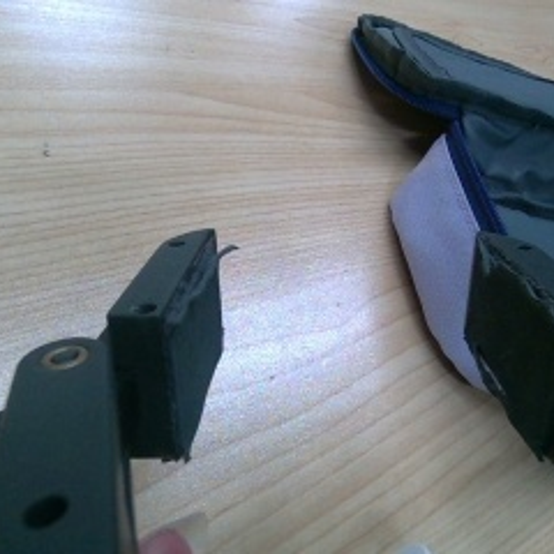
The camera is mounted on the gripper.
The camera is 140 mm above the work surface.
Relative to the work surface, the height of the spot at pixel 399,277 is 0 mm.
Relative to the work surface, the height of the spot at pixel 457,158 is 37 mm.
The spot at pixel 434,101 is 30 mm above the work surface.
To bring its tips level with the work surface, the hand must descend 62 mm.
